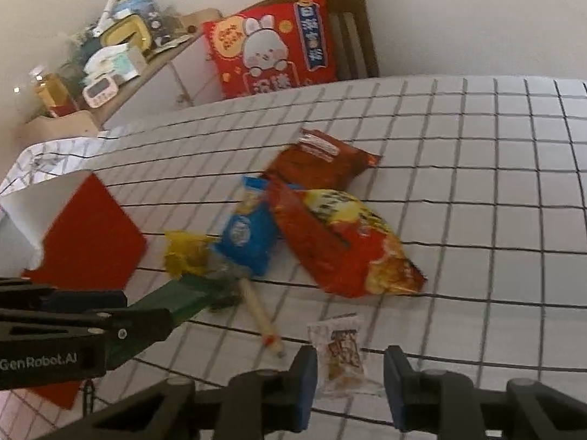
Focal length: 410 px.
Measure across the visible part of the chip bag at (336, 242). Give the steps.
Actual size ≈ 5.9 cm
Endpoints: (305, 267), (375, 213)
Apparent size = sqrt((375 - 305)^2 + (267 - 213)^2) = 88 px
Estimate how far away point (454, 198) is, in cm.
33.0
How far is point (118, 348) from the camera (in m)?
0.16
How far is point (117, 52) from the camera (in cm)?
76.4
